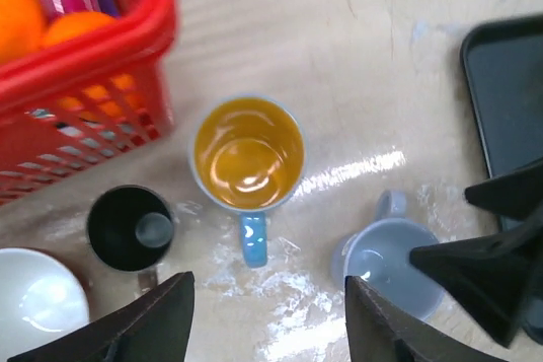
To line up sideways with the red basket at (x=23, y=143), should the gripper move to the left or to the right?
=> left
Quick check: is the yellow mug at (x=246, y=148) more than 13 centimetres away from the fingertips on the gripper, as the crow flies?
=> yes
quick one: does the red basket at (x=23, y=143) move right or left to get to the black tray at (x=530, y=111)?
=> right
